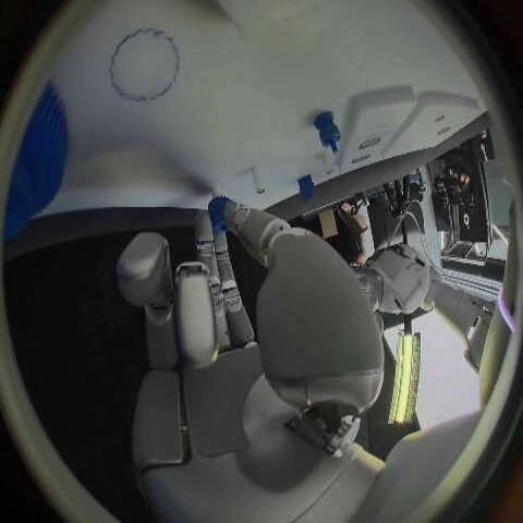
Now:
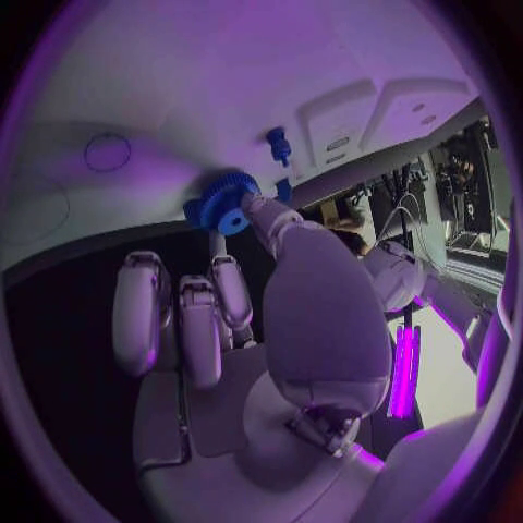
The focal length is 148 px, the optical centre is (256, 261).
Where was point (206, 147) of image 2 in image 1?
[256, 113]
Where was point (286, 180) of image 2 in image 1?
[308, 177]
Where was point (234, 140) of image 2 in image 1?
[287, 113]
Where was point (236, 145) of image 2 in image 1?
[286, 120]
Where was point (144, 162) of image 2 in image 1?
[179, 109]
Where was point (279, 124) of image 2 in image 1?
[330, 109]
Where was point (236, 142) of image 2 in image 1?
[288, 116]
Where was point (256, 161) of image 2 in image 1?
[294, 148]
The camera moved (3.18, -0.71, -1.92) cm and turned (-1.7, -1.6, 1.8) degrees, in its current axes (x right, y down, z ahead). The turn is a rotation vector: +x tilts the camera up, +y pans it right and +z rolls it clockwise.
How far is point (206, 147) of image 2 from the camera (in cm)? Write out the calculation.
In image 1: (256, 113)
Lens distortion: too large to triangulate
Depth ~ 8.2 cm
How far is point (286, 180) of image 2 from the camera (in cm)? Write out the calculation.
In image 1: (308, 177)
Lens distortion: too large to triangulate
Depth ~ 18.8 cm
